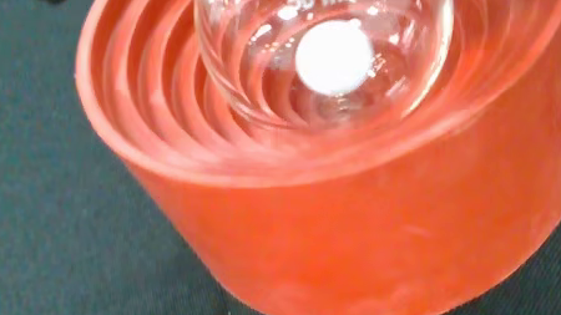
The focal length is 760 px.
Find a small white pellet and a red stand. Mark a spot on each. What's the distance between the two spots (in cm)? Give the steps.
Small white pellet: at (334, 56), depth ~ 13.1 cm
Red stand: at (348, 203), depth ~ 11.8 cm
Gap in the image plane ~ 2.5 cm
Depth gap = 13.1 - 11.8 = 1.3 cm
Distance = sqrt(gap in the image plane**2 + depth gap**2) = sqrt(2.5**2 + 1.3**2) = 2.8 cm
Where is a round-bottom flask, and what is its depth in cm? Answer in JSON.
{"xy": [329, 9], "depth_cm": 13.4}
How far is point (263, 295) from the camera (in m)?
0.149
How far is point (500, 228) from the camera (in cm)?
13.6
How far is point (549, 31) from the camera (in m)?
0.118
